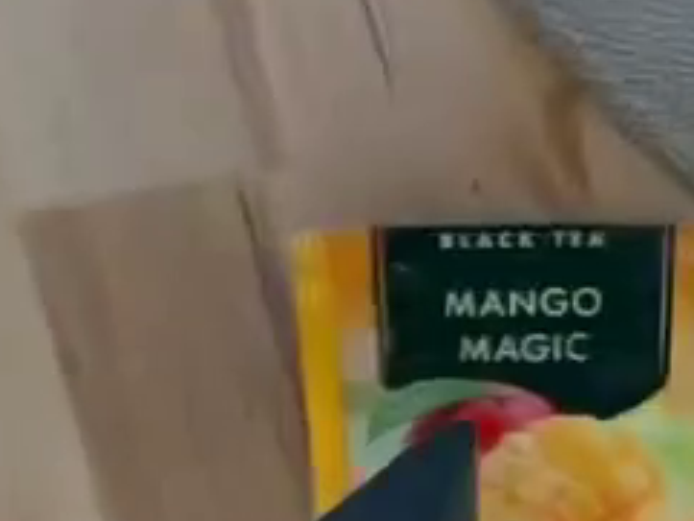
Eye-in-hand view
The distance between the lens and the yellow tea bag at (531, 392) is 13 cm.
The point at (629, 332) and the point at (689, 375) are 1 cm apart.
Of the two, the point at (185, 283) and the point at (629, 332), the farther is the point at (185, 283).
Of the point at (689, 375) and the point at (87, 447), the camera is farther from the point at (87, 447).
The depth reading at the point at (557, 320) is 13 cm.
